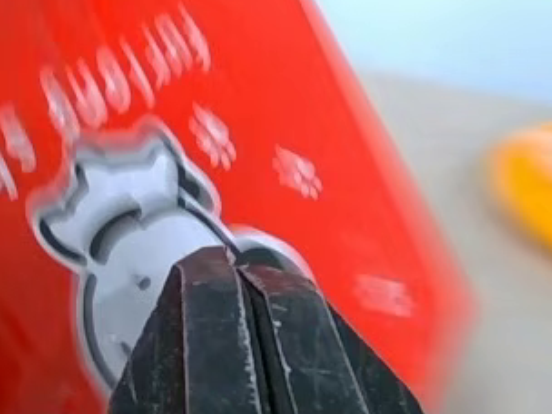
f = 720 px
- true distance the spot at column 542, row 169 to the spot at column 282, row 340: 37 cm
- the spot at column 282, row 340 observed depth: 7 cm
- straight-line distance the spot at column 329, row 396 to the spot at column 532, row 175: 38 cm
- the spot at column 398, row 387 camera range: 7 cm
- which nearer the spot at column 195, row 409 or the spot at column 532, row 175: the spot at column 195, row 409
- lens-to-spot at column 329, row 396 distance: 7 cm
- closer to camera (the spot at column 131, row 404 vs the spot at column 542, row 169): the spot at column 131, row 404
- 3D dist the spot at column 398, row 387 to the spot at column 131, row 404: 3 cm
